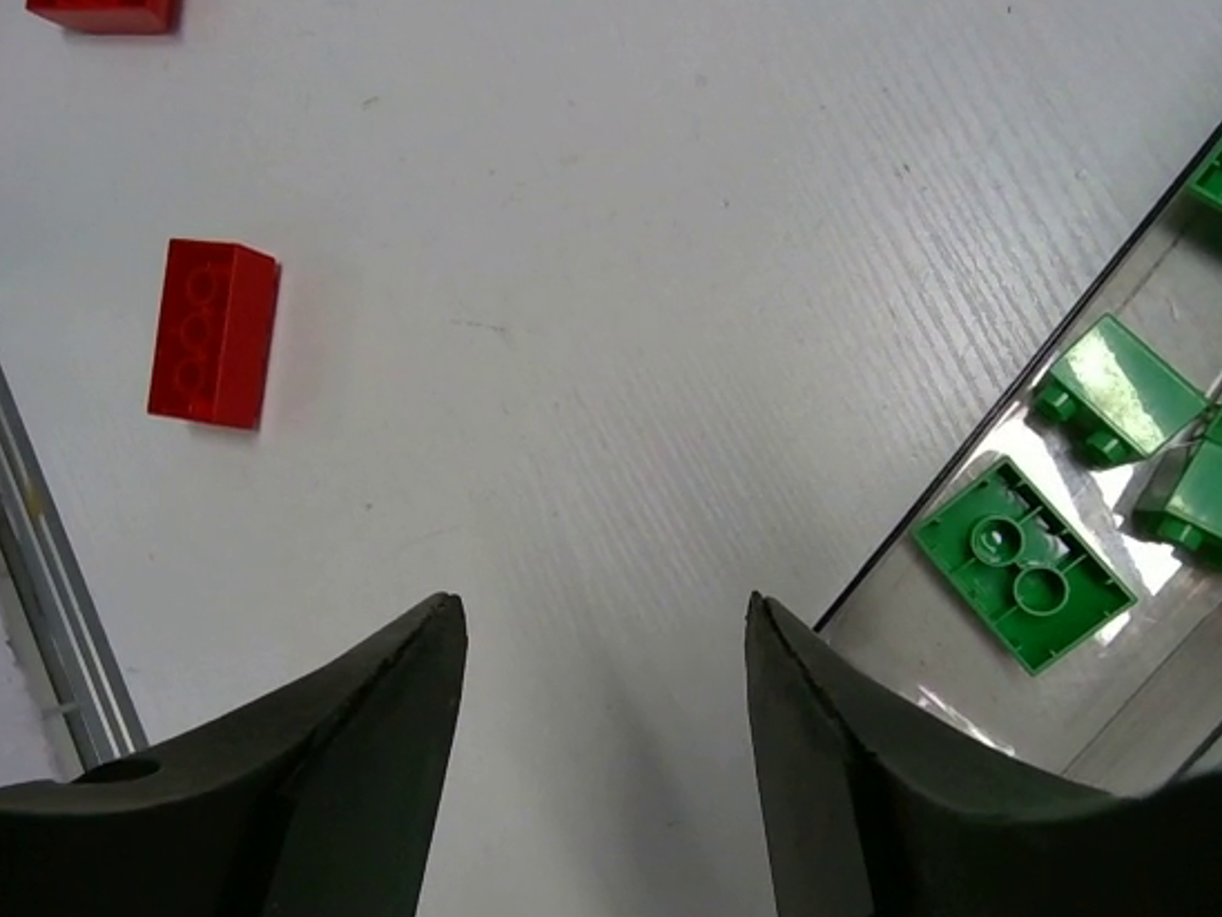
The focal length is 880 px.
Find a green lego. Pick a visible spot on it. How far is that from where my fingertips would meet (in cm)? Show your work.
Where the fingertips would meet: pixel (603, 617), depth ≈ 14.9 cm
Green lego: pixel (1000, 541), depth ≈ 22.8 cm
Ahead = object depth − fingertip depth = 22.8 − 14.9 = 7.9 cm
Right of the fingertips ≈ 10.0 cm
Down from the fingertips ≈ -1.1 cm
Distance = √(ahead² + right² + down²) = √(7.9² + 10.0² + (-1.1)²) = 12.8 cm
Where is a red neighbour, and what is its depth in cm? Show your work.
Location: (221, 284)
Edge pixels: (202, 423), (226, 244)
Size in the image = √((226 − 202)² + (423 − 244)²) = 181 px
True size ≈ 6.3 cm
Depth = focal length × true size ÷ size in the image = 880 × 6.3 ÷ 181 = 30.6 cm
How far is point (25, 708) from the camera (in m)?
0.35
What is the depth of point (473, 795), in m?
0.30
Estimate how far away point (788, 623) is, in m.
0.13
